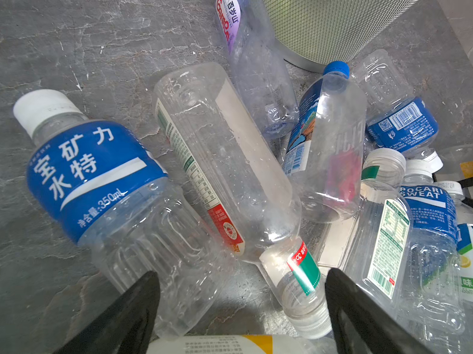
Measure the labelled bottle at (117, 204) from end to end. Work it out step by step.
True span ~ 15.9 cm
Edge pixels: (23, 95), (208, 308)
Apparent span = sqrt((208 - 23)**2 + (308 - 95)**2) = 282 px
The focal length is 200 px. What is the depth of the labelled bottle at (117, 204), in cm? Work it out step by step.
Distance from the camera = focal length * true span / apparent span = 200 * 15.9 / 282 = 11.3 cm
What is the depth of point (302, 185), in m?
0.16
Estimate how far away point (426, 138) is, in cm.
24.0
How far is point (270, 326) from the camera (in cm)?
17.3
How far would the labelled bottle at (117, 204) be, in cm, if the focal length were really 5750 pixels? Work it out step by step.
Distance from the camera = focal length * true span / apparent span = 5750 * 15.9 / 282 = 324.2 cm
